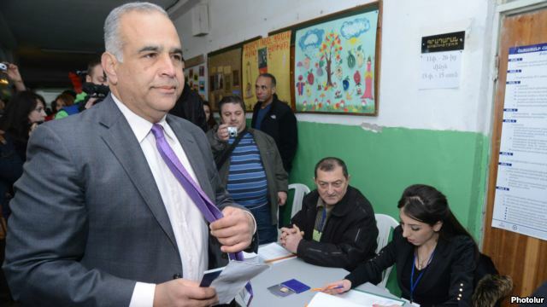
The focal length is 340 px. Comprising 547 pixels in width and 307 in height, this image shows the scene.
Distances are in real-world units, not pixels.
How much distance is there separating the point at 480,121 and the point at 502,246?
737 mm

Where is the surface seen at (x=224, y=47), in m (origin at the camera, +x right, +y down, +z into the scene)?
(-0.67, -1.45, 4.67)

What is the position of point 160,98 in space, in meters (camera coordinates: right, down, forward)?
(-0.30, -0.14, 0.90)

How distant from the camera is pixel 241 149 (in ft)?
9.45

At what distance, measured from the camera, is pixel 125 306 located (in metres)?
0.76

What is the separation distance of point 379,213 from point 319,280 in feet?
3.38

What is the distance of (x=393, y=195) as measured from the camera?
250 cm

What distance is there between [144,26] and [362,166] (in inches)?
84.9

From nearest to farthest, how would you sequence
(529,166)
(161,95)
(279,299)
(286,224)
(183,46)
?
(161,95) → (279,299) → (529,166) → (286,224) → (183,46)

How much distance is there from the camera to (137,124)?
0.93 m

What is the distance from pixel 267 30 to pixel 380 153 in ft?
6.41

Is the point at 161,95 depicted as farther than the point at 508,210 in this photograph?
No

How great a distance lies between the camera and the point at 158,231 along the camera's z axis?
86 centimetres

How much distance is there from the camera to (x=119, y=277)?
84 cm

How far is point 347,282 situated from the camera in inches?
62.8

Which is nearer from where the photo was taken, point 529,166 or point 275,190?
point 529,166

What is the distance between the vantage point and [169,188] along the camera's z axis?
933mm

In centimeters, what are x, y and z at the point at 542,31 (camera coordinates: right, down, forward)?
(135, -61, 173)

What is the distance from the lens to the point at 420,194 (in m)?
1.78

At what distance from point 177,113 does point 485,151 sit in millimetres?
2253

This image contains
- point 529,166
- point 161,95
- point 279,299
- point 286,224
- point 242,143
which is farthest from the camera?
point 286,224

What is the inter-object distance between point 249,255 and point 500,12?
183 centimetres

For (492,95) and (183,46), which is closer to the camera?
(492,95)
